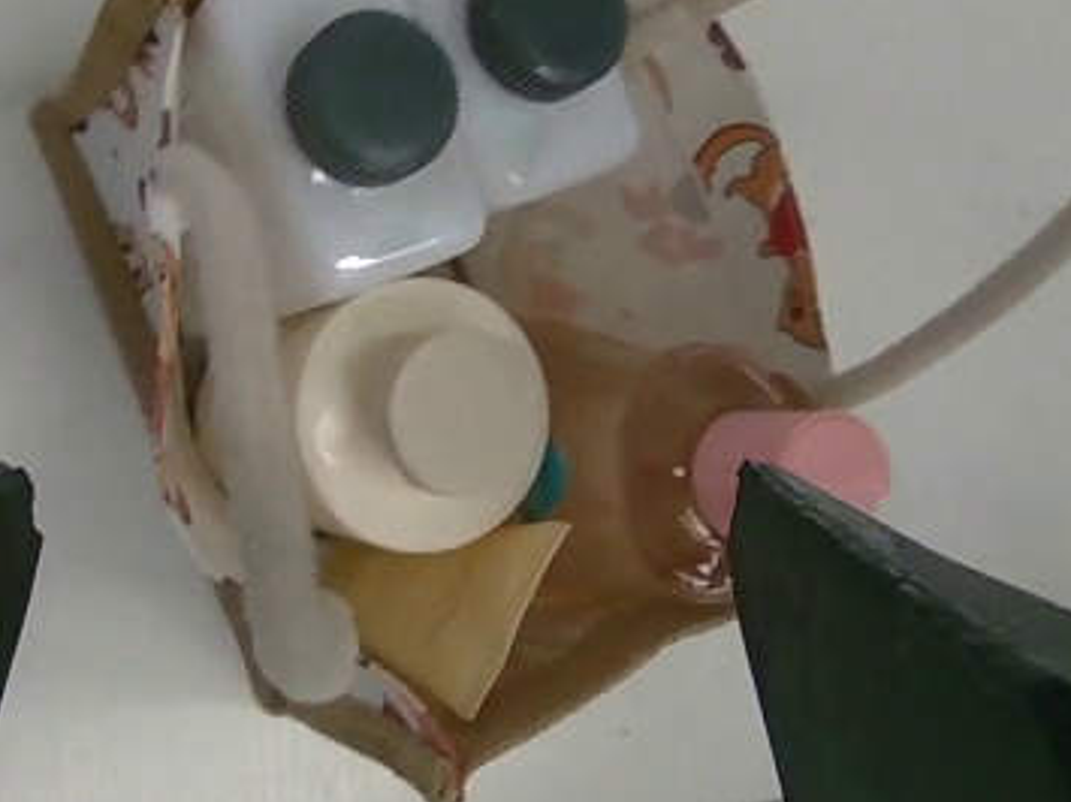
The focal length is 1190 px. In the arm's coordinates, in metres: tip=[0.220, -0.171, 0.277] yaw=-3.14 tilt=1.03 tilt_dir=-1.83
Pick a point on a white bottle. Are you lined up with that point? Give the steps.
White bottle: pixel (526, 13)
Going straight down, the gripper lands at: (168, 474)
Error right in the image ~ 0.066 m
Error up in the image ~ 0.101 m
Image right, in the arm's axes = (cos(yaw), sin(yaw)) = (cos(-3.14), sin(-3.14)) = (-1.000, -0.002)
Image up, in the arm's axes = (-sin(yaw), cos(yaw)) = (0.002, -1.000)
Move = error right * image right + error up * image up = 0.066 * (-1.000, -0.002) + 0.101 * (0.002, -1.000) = (-0.066, -0.101) m
Target = tip + move = (0.220, -0.171) + (-0.066, -0.101) = (0.154, -0.272) m
Length of the move = sqrt((-0.066)**2 + (-0.101)**2) = 0.121 m
Lined up (within 0.02 m)? 0.121 >= 0.02, so no
